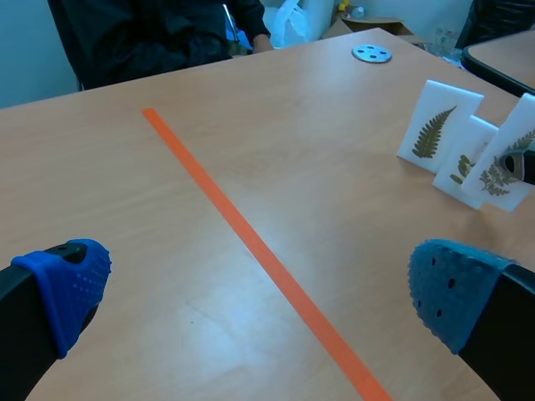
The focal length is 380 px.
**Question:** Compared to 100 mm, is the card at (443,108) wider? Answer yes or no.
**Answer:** No

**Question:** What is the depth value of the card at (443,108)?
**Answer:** Roughly 45.1 cm.

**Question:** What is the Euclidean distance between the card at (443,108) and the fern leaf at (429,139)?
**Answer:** 4.2 cm or so.

